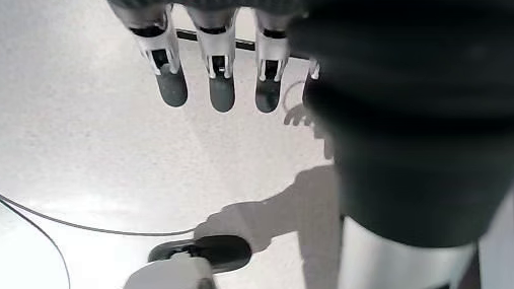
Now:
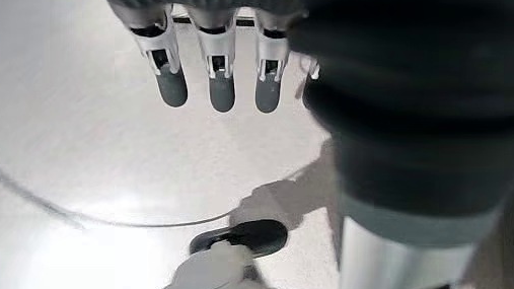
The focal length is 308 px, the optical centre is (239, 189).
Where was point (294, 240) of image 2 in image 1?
[258, 261]
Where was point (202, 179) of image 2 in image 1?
[170, 188]
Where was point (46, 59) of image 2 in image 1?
[23, 50]
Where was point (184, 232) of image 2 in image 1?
[144, 242]
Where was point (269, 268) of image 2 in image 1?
[228, 285]
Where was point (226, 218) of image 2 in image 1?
[191, 232]
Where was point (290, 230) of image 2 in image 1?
[255, 250]
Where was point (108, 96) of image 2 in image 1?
[83, 95]
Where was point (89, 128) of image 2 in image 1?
[59, 124]
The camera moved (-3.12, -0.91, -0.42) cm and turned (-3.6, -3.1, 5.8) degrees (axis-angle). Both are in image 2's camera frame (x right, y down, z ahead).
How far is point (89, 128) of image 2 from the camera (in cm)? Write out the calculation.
Match in image 1: (59, 124)
Lens distortion: small
With the camera's turn undone = (59, 124) rotated by (3.6, 3.1, -5.8) degrees = (72, 123)
Parallax in x = 72 - 89 = -17 px
Pixels from centre = 72 - 239 = -167 px
Depth = (focal length * move right - pixels from centre * move ahead) / parallax = (308 * (-3.12) - (-167) * (-0.42)) / (-17) = (-960.96 - 70.14) / (-17) = -1031.1 / (-17) = 60.7 cm
